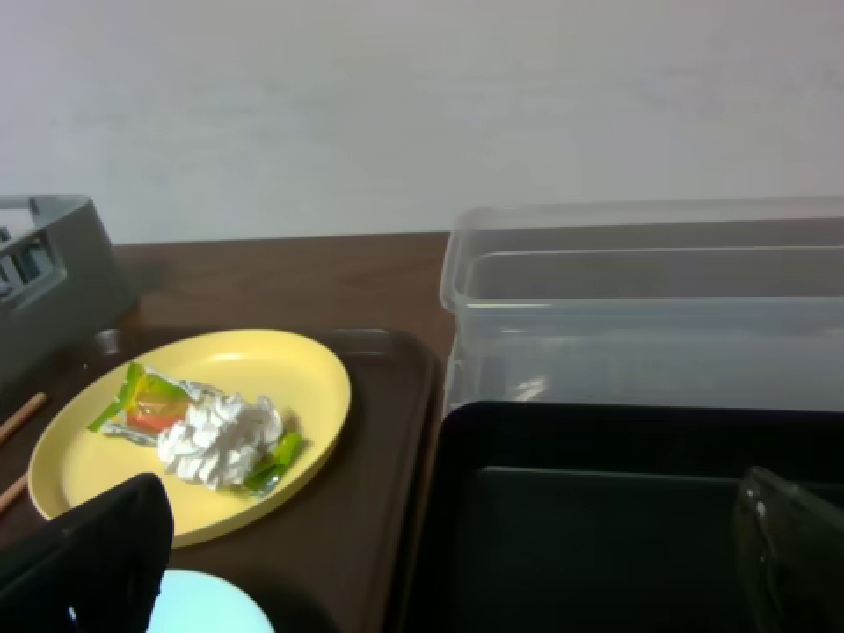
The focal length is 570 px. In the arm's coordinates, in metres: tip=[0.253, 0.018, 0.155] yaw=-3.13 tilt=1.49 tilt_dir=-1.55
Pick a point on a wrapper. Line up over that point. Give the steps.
Wrapper: at (138, 403)
Spot straight below the gripper: below the picture
Gap right in the picture: about -0.205 m
Gap up in the picture: about 0.218 m
Picture right, in the arm's axes = (cos(yaw), sin(yaw)) = (cos(-3.13), sin(-3.13)) = (-1.000, -0.012)
Picture up, in the arm's axes = (-sin(yaw), cos(yaw)) = (0.012, -1.000)
Move = gap right * picture right + gap up * picture up = -0.205 * (-1.000, -0.012) + 0.218 * (0.012, -1.000) = (0.208, -0.216) m
Target = tip + move = (0.253, 0.018) + (0.208, -0.216) = (0.461, -0.198) m
Distance to move = sqrt(0.208^2 + (-0.216)^2) = 0.300 m
Lined up to begin with (within 0.02 m)? 0.300 >= 0.02, so no
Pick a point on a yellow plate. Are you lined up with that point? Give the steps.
Yellow plate: at (301, 377)
Spot straight below the gripper: below the picture
Gap right in the picture: about -0.111 m
Gap up in the picture: about 0.257 m
Picture right, in the arm's axes = (cos(yaw), sin(yaw)) = (cos(-3.13), sin(-3.13)) = (-1.000, -0.012)
Picture up, in the arm's axes = (-sin(yaw), cos(yaw)) = (0.012, -1.000)
Move = gap right * picture right + gap up * picture up = -0.111 * (-1.000, -0.012) + 0.257 * (0.012, -1.000) = (0.114, -0.256) m
Target = tip + move = (0.253, 0.018) + (0.114, -0.256) = (0.367, -0.238) m
Distance to move = sqrt(0.114^2 + (-0.256)^2) = 0.280 m
Lined up (within 0.02 m)? 0.280 >= 0.02, so no
